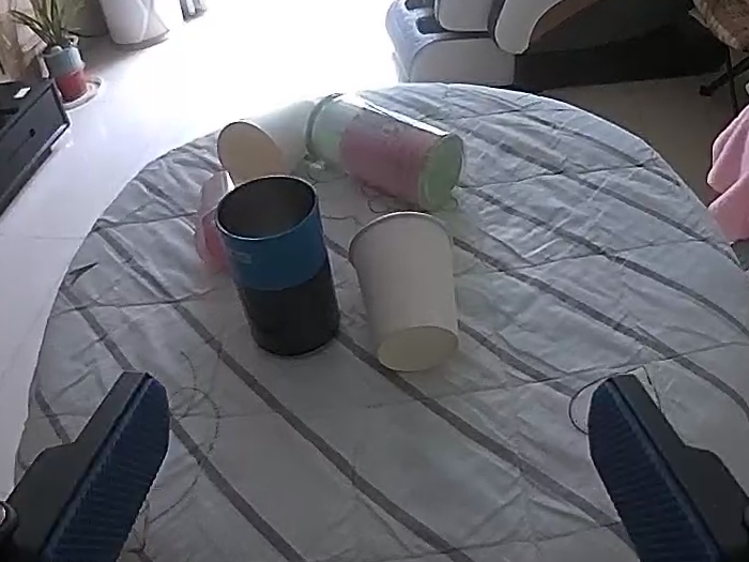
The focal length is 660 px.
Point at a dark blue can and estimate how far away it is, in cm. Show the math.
Pixel: (289, 313)
Edges: (259, 178), (297, 355)
Apparent span = √((297 - 259)² + (355 - 178)²) = 181 px
Real span ≈ 12.1 cm
Distance = focal length · real span / apparent span = 660 · 12.1 / 181 = 44.1 cm
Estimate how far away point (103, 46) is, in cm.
280.4
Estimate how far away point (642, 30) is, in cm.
196.3
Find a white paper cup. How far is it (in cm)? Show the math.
Pixel: (401, 255)
Edges: (390, 214), (432, 366)
Apparent span = √((432 - 390)² + (366 - 214)²) = 158 px
Real span ≈ 10.4 cm
Distance = focal length · real span / apparent span = 660 · 10.4 / 158 = 43.4 cm
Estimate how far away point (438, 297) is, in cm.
41.2
